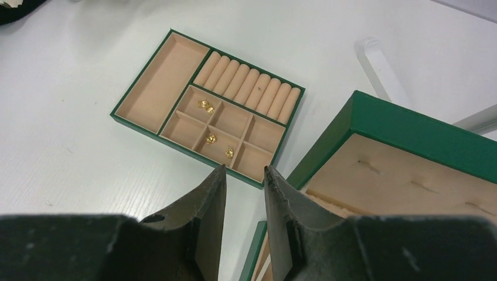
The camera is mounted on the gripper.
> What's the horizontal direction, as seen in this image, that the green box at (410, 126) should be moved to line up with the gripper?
Left
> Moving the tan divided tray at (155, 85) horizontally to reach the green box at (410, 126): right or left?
Right
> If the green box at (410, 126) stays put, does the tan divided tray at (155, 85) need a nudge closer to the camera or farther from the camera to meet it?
Closer
